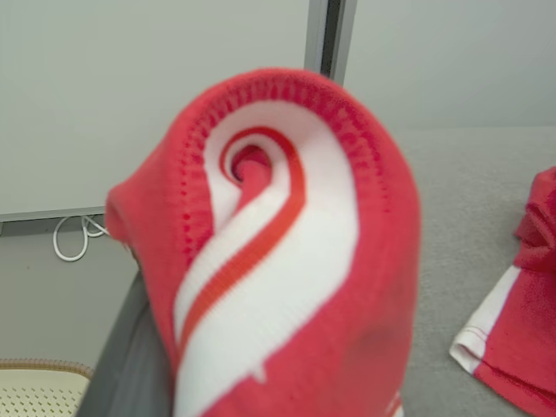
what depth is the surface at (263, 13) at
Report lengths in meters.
0.611 m
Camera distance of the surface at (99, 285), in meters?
0.709 m
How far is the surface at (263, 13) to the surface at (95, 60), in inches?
11.1 in
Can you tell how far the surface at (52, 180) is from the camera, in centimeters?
70.9 cm
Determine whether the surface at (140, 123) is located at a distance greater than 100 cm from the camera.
nope
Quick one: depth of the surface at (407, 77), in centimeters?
73.2 cm
